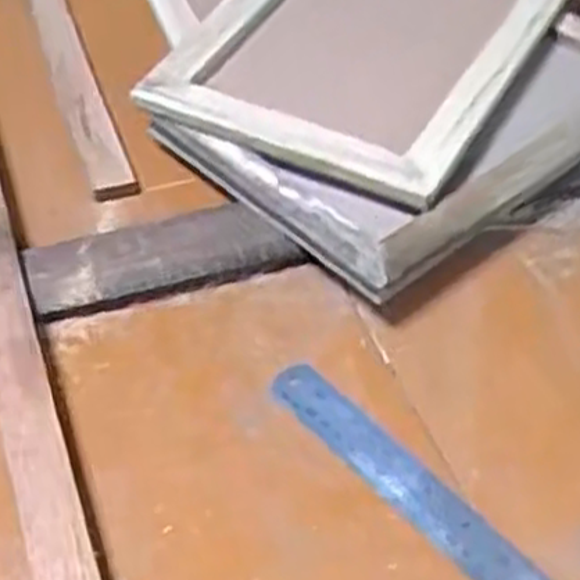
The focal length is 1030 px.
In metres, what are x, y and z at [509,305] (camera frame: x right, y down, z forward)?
(0.126, 0.009, 0.596)

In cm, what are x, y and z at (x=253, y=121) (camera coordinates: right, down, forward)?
(-2.3, -10.5, 64.6)

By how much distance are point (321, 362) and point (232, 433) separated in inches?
2.60

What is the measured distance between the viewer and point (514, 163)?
2.125 ft

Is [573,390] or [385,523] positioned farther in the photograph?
[573,390]

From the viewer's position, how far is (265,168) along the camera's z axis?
0.637m

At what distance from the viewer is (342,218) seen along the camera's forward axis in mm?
606

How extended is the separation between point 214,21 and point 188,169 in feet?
0.361

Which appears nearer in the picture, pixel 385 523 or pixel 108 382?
pixel 385 523

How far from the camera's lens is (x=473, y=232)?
2.015 ft

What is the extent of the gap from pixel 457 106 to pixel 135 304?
0.241 metres

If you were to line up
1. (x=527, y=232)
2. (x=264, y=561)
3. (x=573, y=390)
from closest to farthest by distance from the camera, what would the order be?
(x=264, y=561), (x=573, y=390), (x=527, y=232)

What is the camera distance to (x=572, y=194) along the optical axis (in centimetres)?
65.5

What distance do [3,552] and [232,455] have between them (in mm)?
122

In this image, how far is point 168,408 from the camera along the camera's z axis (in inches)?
21.50

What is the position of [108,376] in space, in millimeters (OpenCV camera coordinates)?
(-99, 48, 562)

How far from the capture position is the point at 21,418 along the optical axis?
1.670ft

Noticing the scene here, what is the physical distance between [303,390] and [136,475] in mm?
101

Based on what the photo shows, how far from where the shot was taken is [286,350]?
573 mm

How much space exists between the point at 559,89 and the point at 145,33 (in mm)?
328

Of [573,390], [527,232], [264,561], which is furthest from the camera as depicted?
[527,232]

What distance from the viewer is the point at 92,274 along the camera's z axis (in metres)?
0.583

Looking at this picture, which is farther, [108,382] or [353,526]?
[108,382]
